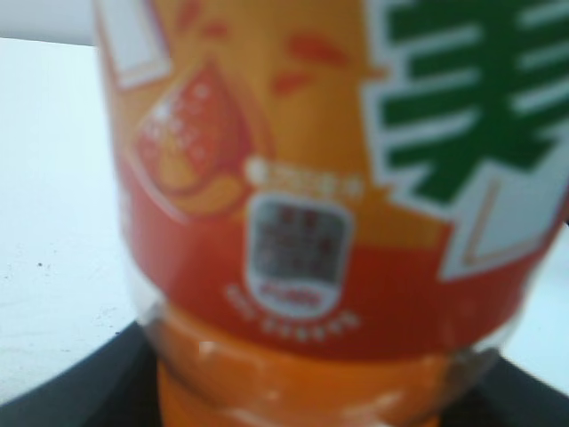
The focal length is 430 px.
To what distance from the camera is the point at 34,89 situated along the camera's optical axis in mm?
311

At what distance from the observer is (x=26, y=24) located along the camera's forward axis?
16.07 inches

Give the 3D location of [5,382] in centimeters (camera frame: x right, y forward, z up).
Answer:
(-9.3, 14.4, -6.0)

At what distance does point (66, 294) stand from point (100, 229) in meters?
0.04

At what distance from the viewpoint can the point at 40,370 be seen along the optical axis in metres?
0.15

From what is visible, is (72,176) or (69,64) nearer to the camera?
(72,176)

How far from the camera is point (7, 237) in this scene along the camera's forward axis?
0.644 ft

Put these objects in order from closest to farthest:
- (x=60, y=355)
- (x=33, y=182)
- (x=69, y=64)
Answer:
(x=60, y=355)
(x=33, y=182)
(x=69, y=64)

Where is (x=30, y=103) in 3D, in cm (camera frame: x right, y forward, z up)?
(-17.2, 29.5, 6.5)

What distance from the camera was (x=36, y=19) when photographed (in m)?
0.41

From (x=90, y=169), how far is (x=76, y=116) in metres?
0.07

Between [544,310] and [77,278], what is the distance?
218 millimetres

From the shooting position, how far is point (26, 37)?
411mm

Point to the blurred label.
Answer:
(356, 178)

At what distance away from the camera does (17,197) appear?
219 millimetres

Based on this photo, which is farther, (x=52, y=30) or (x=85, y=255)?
(x=52, y=30)

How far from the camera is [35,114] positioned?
28.5 cm
